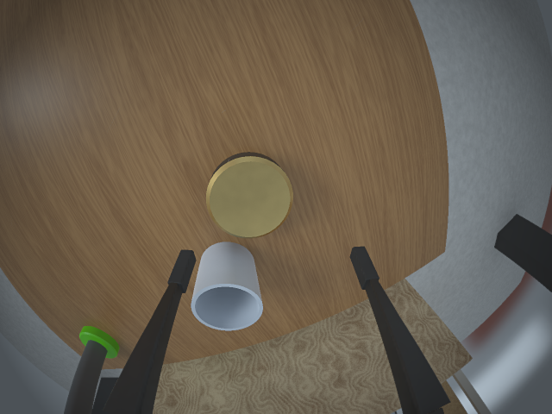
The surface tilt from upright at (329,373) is 0°.
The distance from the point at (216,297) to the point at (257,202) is 0.136 meters.
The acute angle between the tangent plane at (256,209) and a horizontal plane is 0°.
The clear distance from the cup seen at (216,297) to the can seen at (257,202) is 0.025 meters.
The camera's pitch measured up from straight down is 25°.
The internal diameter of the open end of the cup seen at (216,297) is 0.065 meters.
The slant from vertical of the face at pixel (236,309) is 1°.
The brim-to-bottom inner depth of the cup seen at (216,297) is 0.074 meters.
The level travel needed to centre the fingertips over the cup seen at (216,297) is 0.098 meters.
